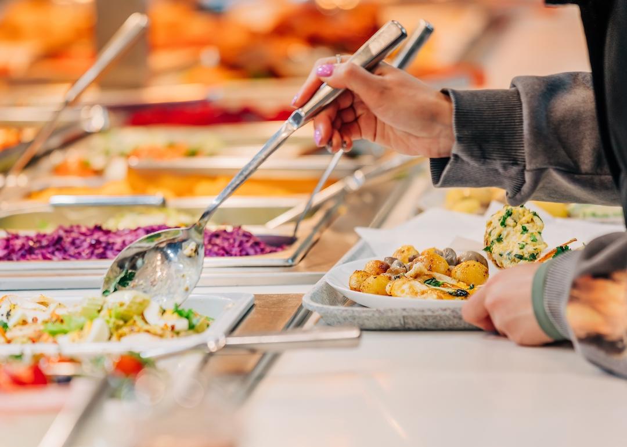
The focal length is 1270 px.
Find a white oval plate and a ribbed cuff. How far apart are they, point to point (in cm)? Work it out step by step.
White oval plate: at (378, 300), depth ≈ 120.2 cm
Ribbed cuff: at (485, 142), depth ≈ 131.3 cm
Offset in the image plane ≈ 19.5 cm
Depth offset = 131.3 - 120.2 = 11.1 cm
Total distance = √(offset in the image plane² + depth offset²) = √(19.5² + 11.1²) = 22.4 cm
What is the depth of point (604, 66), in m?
1.194
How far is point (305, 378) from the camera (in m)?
1.104
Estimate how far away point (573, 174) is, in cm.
129.5
